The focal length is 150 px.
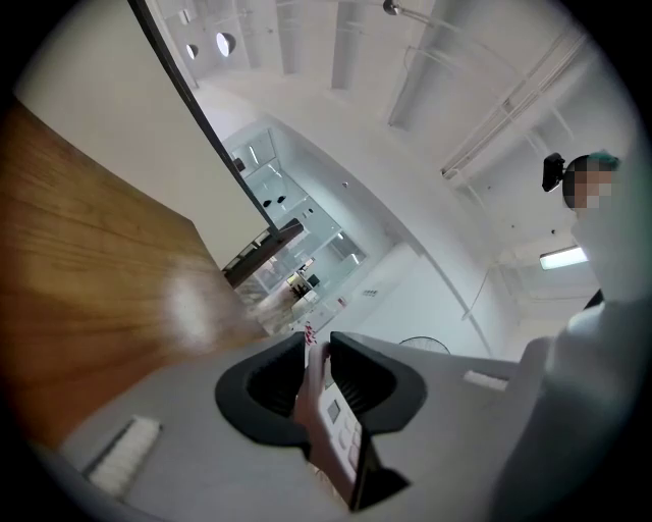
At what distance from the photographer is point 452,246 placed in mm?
1639

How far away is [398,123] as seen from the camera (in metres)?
1.915

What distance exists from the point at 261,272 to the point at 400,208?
312.9cm

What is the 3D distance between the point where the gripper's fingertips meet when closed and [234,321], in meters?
0.356

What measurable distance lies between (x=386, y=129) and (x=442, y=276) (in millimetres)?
2335

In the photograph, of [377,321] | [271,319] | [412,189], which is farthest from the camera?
[271,319]

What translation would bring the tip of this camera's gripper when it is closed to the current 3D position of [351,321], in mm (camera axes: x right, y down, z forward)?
(341, 735, 1686)

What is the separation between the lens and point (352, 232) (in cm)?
361.6

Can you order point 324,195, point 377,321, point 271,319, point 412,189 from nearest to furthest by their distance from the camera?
point 377,321 < point 412,189 < point 271,319 < point 324,195

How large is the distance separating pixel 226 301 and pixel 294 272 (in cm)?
324.4

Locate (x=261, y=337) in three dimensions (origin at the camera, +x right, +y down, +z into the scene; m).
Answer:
(-0.180, 0.232, 0.398)

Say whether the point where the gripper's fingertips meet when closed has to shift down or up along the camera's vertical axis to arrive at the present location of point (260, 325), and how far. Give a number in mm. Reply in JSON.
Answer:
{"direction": "down", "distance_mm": 165}

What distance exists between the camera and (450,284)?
61.78 inches

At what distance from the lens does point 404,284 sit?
1577 mm

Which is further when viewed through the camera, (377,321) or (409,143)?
(409,143)

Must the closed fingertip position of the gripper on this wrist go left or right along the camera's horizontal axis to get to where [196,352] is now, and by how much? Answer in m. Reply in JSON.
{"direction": "left", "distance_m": 0.214}

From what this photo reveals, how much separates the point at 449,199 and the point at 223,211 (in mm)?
2606

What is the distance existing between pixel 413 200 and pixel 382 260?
1805mm

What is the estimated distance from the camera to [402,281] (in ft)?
5.180

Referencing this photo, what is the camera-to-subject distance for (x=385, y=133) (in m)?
1.912

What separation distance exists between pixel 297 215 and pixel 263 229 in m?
2.854

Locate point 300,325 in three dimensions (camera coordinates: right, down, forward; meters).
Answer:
(-0.330, 0.952, 2.033)

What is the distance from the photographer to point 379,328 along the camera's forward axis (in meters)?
1.472

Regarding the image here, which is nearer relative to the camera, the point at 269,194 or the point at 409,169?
the point at 409,169

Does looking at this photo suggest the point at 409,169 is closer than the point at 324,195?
Yes

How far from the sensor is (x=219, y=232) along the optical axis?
694 millimetres

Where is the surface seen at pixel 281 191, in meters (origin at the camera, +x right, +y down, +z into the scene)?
(-1.119, -1.781, 3.847)
